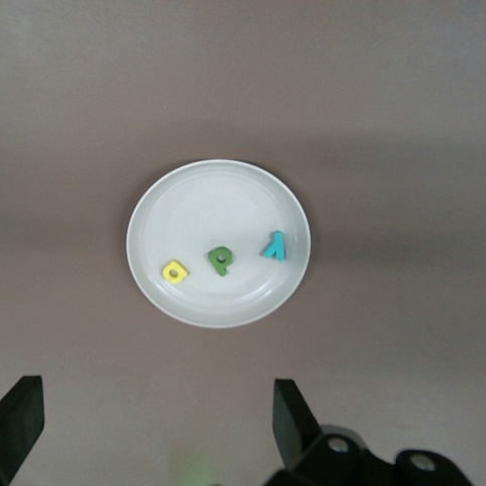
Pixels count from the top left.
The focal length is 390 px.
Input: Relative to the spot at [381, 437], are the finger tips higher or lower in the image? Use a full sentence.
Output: The finger tips are higher in the image.
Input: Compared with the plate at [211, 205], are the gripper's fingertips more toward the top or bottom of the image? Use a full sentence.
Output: The gripper's fingertips are closer to the bottom edge than the plate at [211, 205].
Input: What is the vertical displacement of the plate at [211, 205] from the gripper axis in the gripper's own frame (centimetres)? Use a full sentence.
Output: Measured in the wrist cam image, the plate's vertical distance from the end effector's aim line is 7.2 cm up.
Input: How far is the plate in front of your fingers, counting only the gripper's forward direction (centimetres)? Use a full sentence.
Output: Projected onto the approach axis, the distance from the fingertips to the plate comes to 27.1 cm.
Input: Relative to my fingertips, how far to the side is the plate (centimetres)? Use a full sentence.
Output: Laterally, the plate lies away from the gripper tips by 3.9 cm right.
